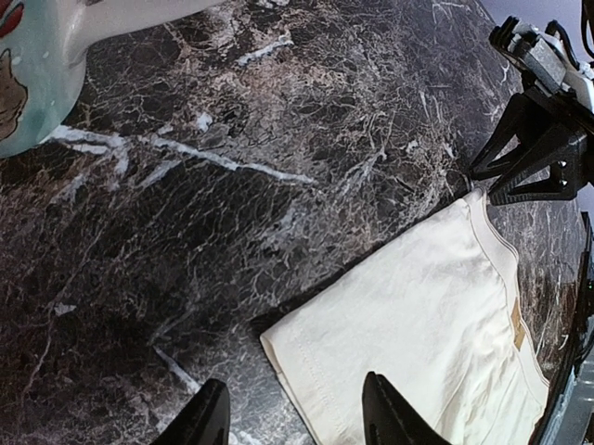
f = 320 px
- If the wrist camera were remounted upside down, on which side of the small tan label @ column 516, row 317 would the gripper show up in its photos, right or left?
- Right
- Starting from the middle of the photo, should the arm slide right or left to touch the white cloth @ column 423, row 315?
- Right
- Cutting the print down the middle and keeping only the left piece, would you still have most of the white cloth @ column 423, row 315?
- No
